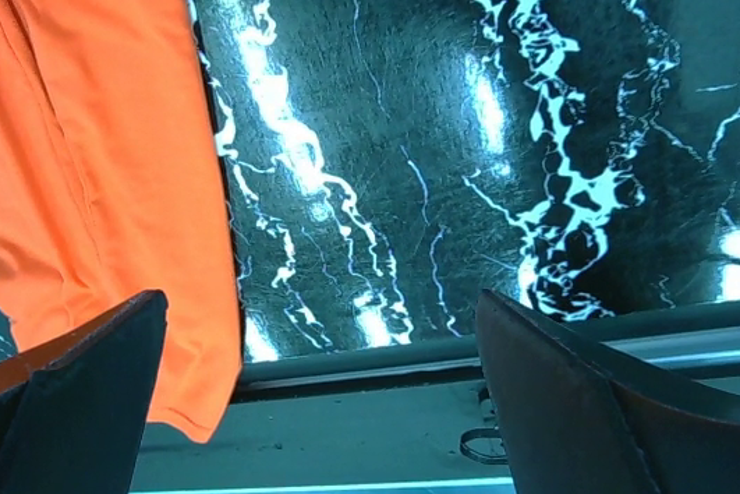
Q1. Are the gripper fingertips closer than 6 in to the orange cloth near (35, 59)? Return a boolean.
A1. false

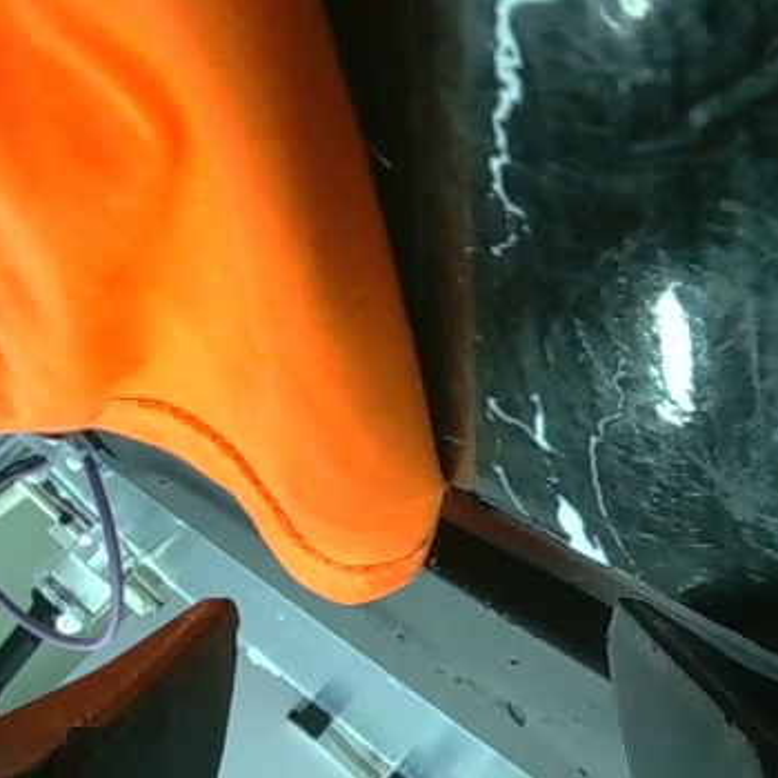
Q2. Are the gripper fingertips closer than 8 in to the orange cloth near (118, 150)? Return a boolean.
A2. true

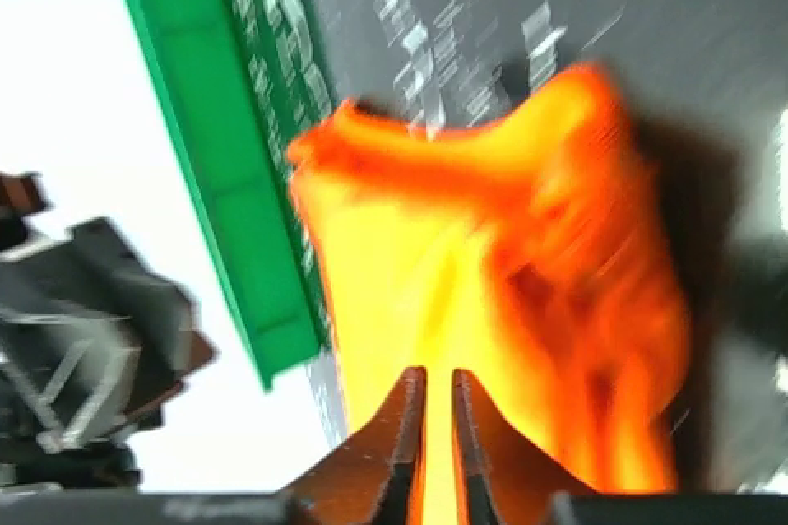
Q3. Are the gripper fingertips closer than 2 in to the orange cloth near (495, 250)? Return a boolean.
A3. true

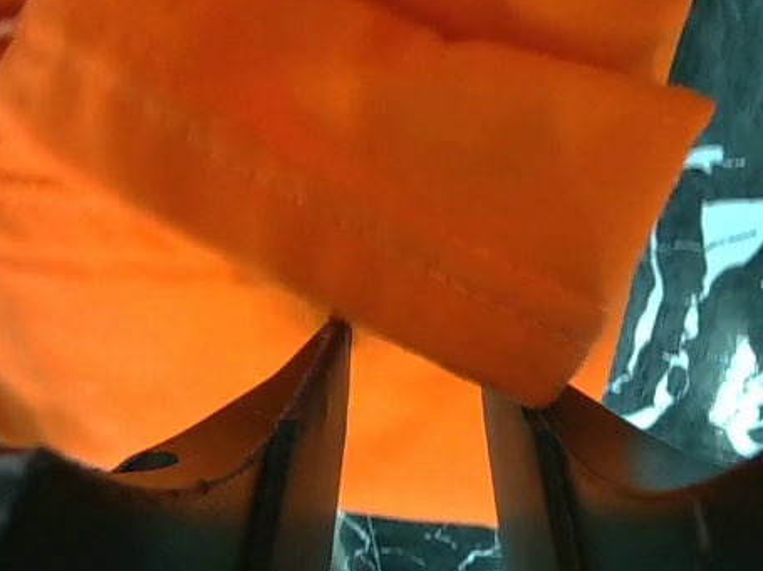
Q4. Are the gripper fingertips closer than 5 in to the orange cloth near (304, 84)? Return a boolean.
A4. true

